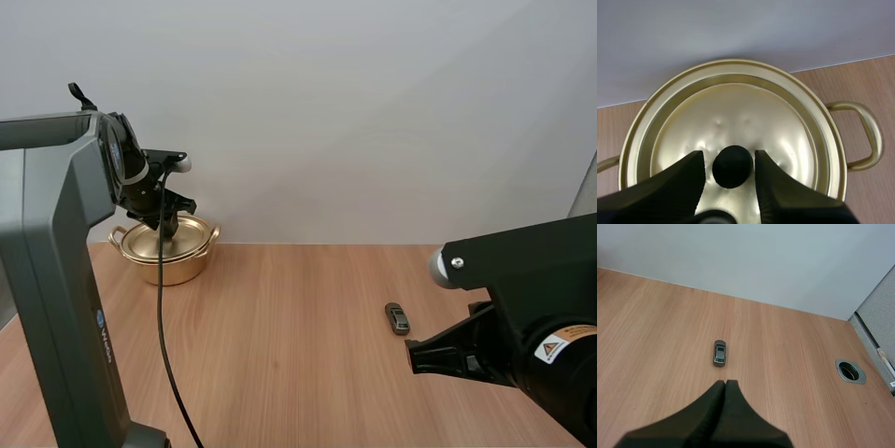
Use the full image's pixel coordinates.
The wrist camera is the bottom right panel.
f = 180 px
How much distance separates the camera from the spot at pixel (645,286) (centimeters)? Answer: Depth: 50.4 cm.
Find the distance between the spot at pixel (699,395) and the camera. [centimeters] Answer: Its depth is about 33.4 cm.
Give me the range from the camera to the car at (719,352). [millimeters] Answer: Looks like 383 mm.
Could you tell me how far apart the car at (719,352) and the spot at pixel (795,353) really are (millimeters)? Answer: Close to 202 mm.
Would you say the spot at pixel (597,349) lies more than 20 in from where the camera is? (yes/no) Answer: no
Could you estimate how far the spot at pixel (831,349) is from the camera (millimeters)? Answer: About 514 mm from the camera.
